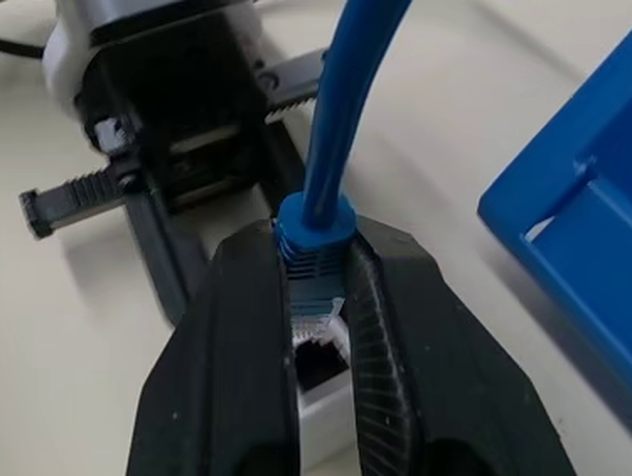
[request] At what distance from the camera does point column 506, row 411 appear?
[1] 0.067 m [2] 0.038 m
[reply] [1]
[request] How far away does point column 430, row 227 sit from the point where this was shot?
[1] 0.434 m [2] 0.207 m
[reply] [2]
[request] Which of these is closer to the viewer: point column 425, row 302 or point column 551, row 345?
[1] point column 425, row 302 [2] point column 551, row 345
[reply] [1]
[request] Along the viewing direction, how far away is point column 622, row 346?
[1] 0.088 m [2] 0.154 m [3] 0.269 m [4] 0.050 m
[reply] [2]
